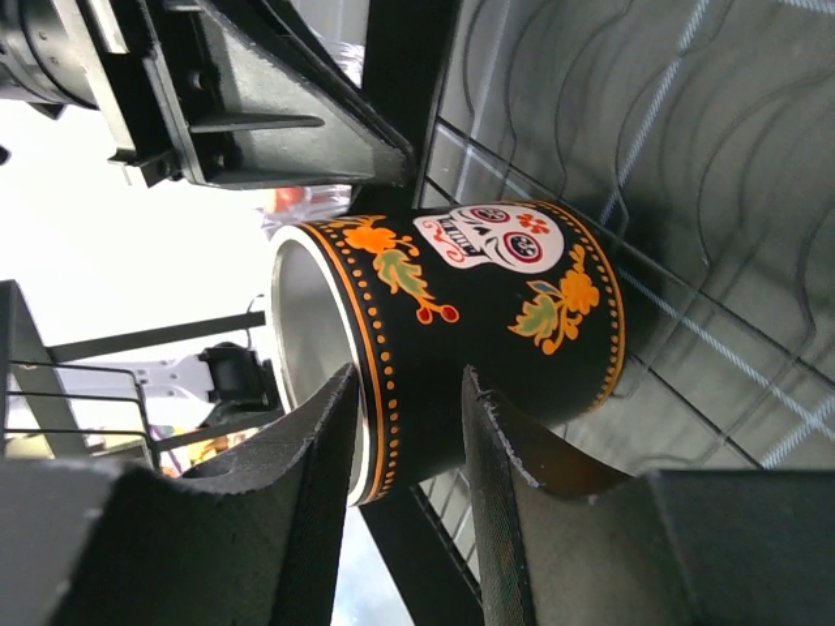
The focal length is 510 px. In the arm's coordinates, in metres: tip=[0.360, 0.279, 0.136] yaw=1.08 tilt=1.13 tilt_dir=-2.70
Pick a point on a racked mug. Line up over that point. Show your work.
Racked mug: at (483, 300)
Where the gripper would land: (409, 374)
Offset right in the image ≈ -0.001 m
Offset up in the image ≈ 0.017 m
Image right, in the arm's axes = (cos(yaw), sin(yaw)) = (cos(1.08), sin(1.08)) = (0.471, 0.882)
Image up, in the arm's axes = (-sin(yaw), cos(yaw)) = (-0.882, 0.471)
Move = offset right * image right + offset up * image up = -0.001 * (0.471, 0.882) + 0.017 * (-0.882, 0.471) = (-0.015, 0.007) m
Target = tip + move = (0.360, 0.279) + (-0.015, 0.007) = (0.345, 0.286) m
Length of the move = sqrt((-0.015)^2 + 0.007^2) = 0.017 m
Lined up before the move (within 0.02 m)? 0.017 < 0.02, so yes
